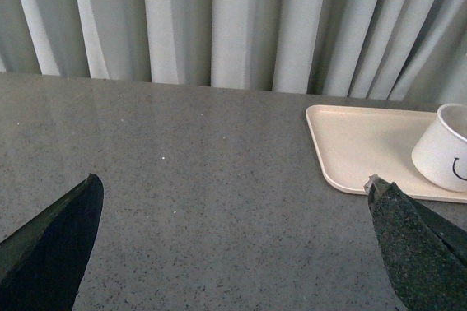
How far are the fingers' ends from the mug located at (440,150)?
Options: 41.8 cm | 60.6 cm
41.8 cm
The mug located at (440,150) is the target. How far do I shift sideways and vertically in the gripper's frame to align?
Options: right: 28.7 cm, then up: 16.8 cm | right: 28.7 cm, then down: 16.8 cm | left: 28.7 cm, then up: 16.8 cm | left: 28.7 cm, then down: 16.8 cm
right: 28.7 cm, then down: 16.8 cm
